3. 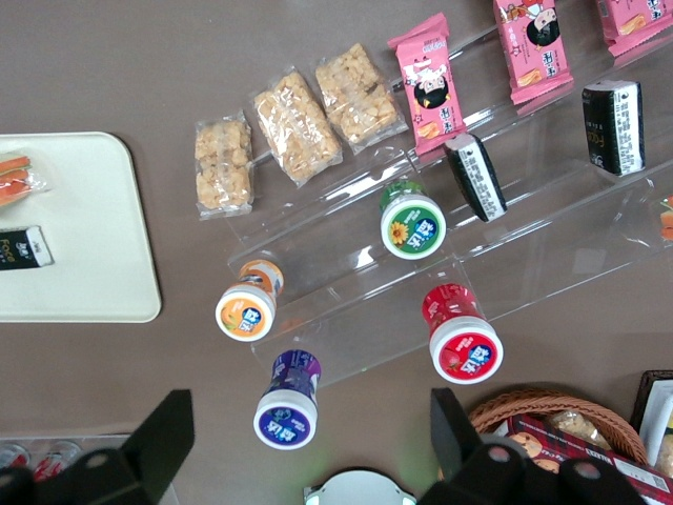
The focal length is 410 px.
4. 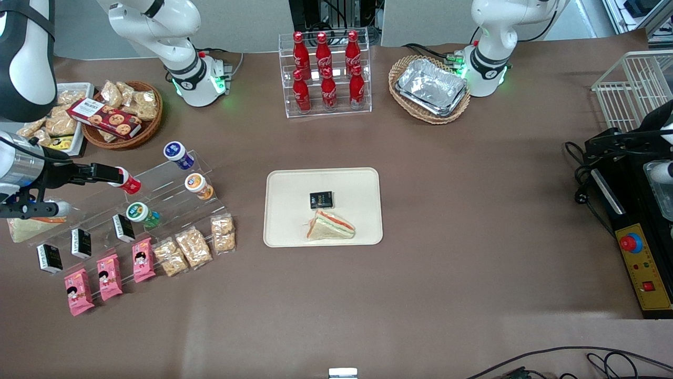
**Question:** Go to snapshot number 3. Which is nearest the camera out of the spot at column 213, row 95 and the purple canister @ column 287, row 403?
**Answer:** the purple canister @ column 287, row 403

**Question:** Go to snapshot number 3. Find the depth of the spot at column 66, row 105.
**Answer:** around 19.2 inches

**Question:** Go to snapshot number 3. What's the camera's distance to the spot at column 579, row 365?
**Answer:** around 22.9 inches

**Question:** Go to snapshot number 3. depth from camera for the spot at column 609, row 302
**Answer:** around 21.4 inches

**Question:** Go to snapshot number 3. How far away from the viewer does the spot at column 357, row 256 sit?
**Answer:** around 21.1 inches

